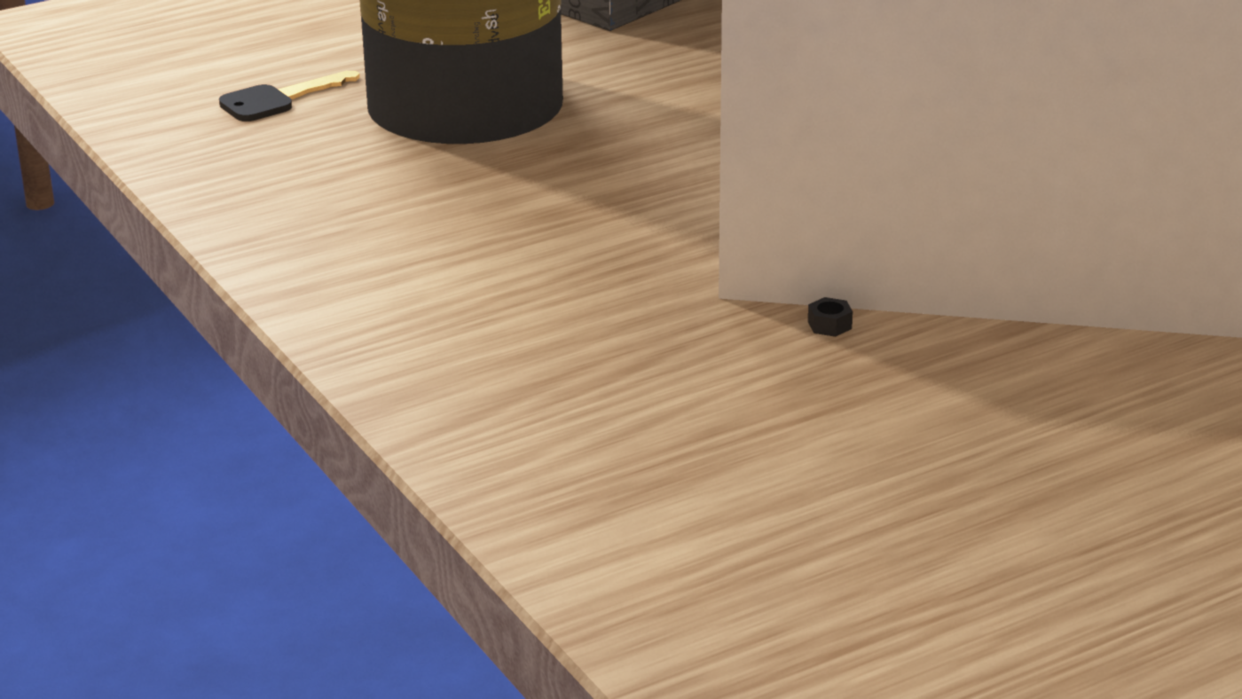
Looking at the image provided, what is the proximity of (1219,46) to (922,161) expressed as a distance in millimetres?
97

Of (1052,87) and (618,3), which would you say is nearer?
(1052,87)

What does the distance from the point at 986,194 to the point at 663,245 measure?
4.82 inches

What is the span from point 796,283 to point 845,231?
2.5 cm

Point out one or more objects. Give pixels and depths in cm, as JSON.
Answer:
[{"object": "nut", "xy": [829, 317], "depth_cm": 75.8}]

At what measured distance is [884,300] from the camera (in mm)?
774

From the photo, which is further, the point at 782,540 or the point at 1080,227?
the point at 1080,227

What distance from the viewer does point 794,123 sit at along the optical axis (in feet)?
2.45

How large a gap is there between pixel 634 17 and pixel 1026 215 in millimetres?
285

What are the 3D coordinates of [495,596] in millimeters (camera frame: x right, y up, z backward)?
(-34, -67, -647)

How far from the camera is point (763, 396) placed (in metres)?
0.73

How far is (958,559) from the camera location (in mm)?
655

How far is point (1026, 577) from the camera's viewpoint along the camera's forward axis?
0.65 metres

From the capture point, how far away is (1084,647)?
620 mm

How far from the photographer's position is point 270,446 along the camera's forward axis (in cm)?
200.5

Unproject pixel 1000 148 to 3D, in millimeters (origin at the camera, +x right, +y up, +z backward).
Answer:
(118, 63, -740)

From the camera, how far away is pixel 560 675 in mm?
622

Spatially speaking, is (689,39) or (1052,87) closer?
(1052,87)
